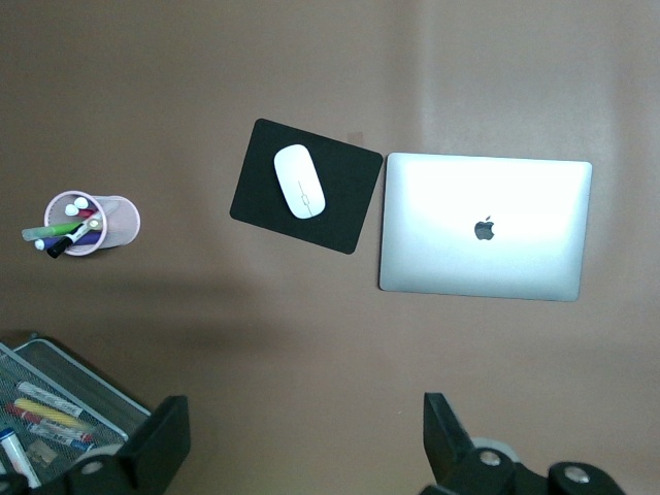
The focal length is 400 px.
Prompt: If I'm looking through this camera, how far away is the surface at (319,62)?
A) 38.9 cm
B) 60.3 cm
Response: B)

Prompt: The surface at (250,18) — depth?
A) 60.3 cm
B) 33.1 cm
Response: A)

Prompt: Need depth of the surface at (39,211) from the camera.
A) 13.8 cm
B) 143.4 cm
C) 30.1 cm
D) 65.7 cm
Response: D)

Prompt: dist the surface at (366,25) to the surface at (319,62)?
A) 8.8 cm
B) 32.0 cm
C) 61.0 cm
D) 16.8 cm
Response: A)

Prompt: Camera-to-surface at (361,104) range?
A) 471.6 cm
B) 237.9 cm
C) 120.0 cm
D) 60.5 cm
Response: D)

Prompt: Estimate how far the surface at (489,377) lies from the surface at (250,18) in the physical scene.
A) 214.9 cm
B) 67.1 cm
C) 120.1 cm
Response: B)

